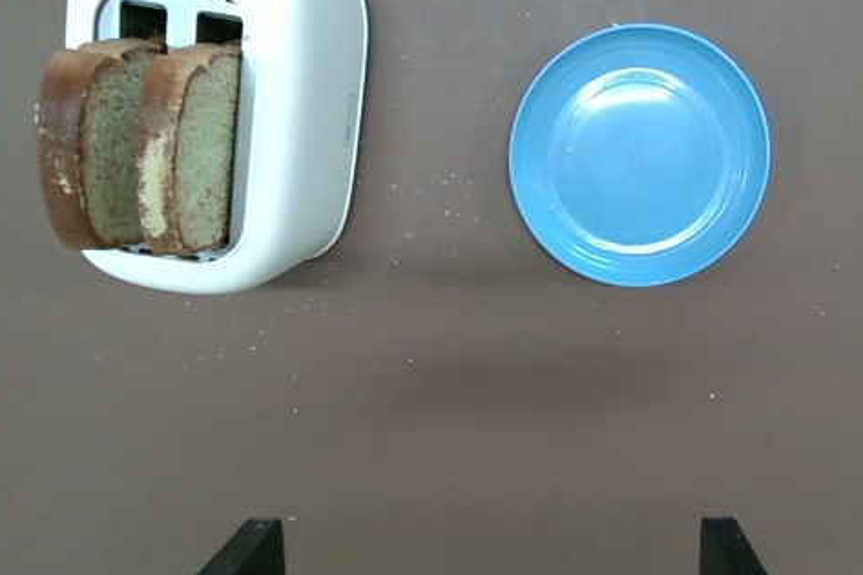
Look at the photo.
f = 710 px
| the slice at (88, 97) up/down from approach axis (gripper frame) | 126 mm up |
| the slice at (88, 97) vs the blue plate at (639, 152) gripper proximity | the slice |
